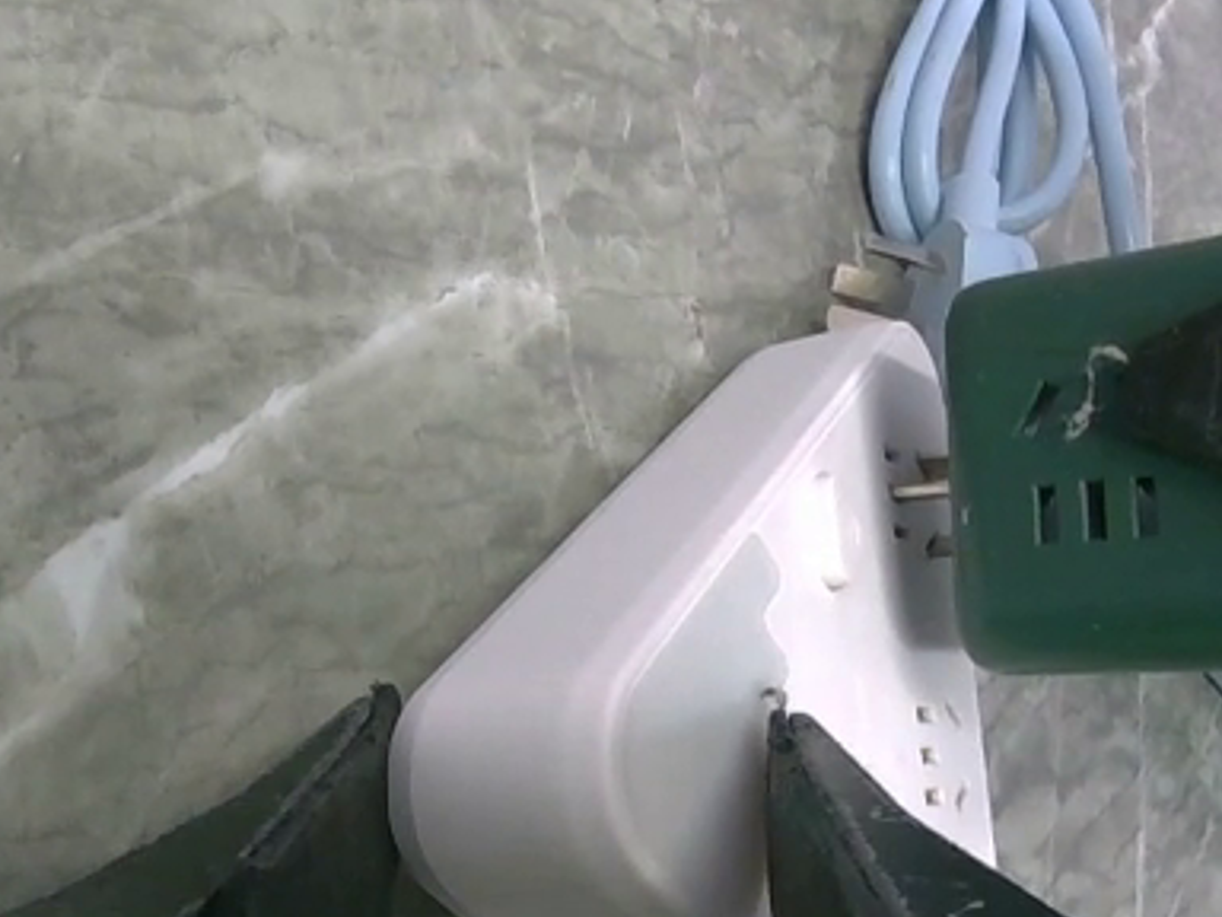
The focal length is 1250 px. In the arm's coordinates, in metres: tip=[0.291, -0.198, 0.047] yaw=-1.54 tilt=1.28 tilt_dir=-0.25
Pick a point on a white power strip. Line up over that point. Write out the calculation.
White power strip: pixel (676, 705)
Where the gripper would land: (589, 732)
Offset right in the picture ≈ -0.001 m
Offset up in the picture ≈ 0.001 m
Picture right, in the arm's axes = (cos(yaw), sin(yaw)) = (cos(-1.54), sin(-1.54)) = (0.031, -1.000)
Picture up, in the arm's axes = (-sin(yaw), cos(yaw)) = (1.000, 0.031)
Move = offset right × picture right + offset up × picture up = -0.001 × (0.031, -1.000) + 0.001 × (1.000, 0.031) = (0.001, 0.001) m
Goal = tip + move = (0.291, -0.198) + (0.001, 0.001) = (0.292, -0.197) m
Distance to move = √(0.001² + 0.001²) = 0.001 m
Lined up to begin with (within 0.02 m)? 0.001 < 0.02, so yes
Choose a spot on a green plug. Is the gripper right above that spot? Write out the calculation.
Green plug: pixel (1153, 482)
Where the gripper would land: (589, 732)
Offset right in the picture ≈ 0.052 m
Offset up in the picture ≈ 0.032 m
Picture right, in the arm's axes = (cos(yaw), sin(yaw)) = (cos(-1.54), sin(-1.54)) = (0.031, -1.000)
Picture up, in the arm's axes = (-sin(yaw), cos(yaw)) = (1.000, 0.031)
Move = offset right × picture right + offset up × picture up = 0.052 × (0.031, -1.000) + 0.032 × (1.000, 0.031) = (0.034, -0.051) m
Goal = tip + move = (0.291, -0.198) + (0.034, -0.051) = (0.325, -0.249) m
Distance to move = √(0.034² + (-0.051)²) = 0.061 m
Lined up (within 0.02 m)? 0.061 ≥ 0.02, so no
